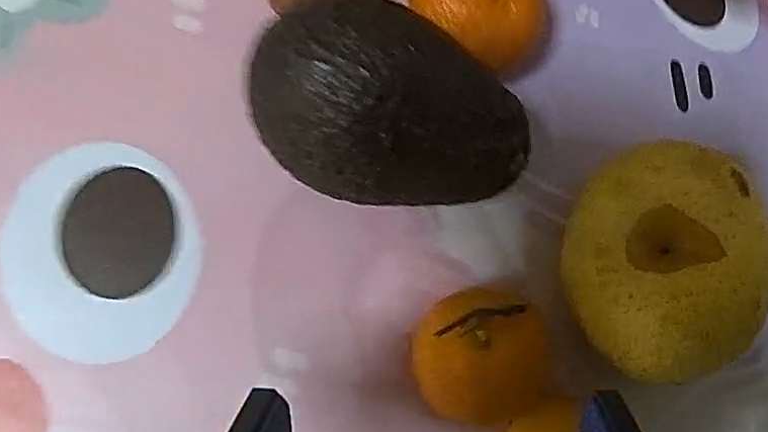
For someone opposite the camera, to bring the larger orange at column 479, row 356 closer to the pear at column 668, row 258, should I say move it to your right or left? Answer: left
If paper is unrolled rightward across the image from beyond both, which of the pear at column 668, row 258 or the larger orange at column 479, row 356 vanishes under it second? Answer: the pear
